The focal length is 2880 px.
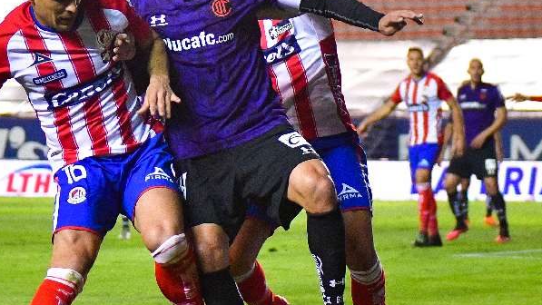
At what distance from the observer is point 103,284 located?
21.5 m

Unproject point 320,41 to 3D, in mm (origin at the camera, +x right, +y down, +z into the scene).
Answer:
(222, -494, 12778)

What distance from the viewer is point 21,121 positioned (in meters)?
54.1

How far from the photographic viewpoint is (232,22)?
11.1 metres

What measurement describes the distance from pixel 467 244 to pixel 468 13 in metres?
33.1

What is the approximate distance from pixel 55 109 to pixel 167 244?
30.0 inches

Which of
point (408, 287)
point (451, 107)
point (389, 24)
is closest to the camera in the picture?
point (389, 24)

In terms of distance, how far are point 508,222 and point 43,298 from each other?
27.7m

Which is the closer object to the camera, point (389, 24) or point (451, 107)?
point (389, 24)

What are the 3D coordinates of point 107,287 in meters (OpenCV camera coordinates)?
(-1.20, 0.99, 21.02)

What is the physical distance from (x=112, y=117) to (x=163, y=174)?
0.97 feet

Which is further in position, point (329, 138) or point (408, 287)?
point (408, 287)

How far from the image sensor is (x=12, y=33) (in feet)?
34.4

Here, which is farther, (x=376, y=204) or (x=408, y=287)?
(x=376, y=204)

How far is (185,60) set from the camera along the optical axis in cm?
1109

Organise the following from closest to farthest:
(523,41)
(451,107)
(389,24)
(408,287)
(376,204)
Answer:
(389,24) < (408,287) < (451,107) < (376,204) < (523,41)

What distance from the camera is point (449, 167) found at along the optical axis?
3195 centimetres

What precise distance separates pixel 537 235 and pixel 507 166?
52.0 feet

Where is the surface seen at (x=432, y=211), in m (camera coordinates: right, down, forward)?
(1.63, 0.60, 29.11)

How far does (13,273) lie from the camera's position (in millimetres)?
23235

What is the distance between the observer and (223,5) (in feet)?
36.1

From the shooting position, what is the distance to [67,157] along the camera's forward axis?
1069cm

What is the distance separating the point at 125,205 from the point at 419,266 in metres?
14.1
